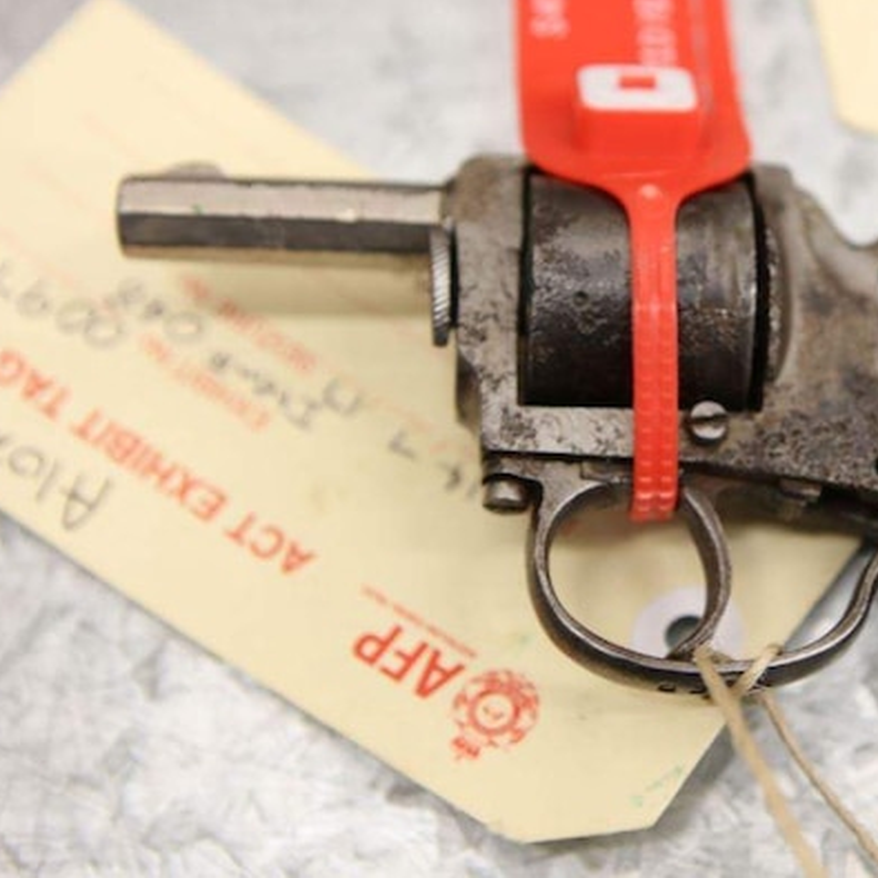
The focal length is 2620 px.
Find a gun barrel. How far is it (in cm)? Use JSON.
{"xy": [276, 218], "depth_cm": 37.5}
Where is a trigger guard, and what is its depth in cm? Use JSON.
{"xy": [716, 599], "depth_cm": 36.4}
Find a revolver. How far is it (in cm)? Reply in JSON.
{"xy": [830, 452], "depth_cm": 36.5}
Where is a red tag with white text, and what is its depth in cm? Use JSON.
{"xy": [632, 134], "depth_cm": 36.7}
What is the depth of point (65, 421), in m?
0.397
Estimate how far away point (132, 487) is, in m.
0.394
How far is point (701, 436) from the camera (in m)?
0.362
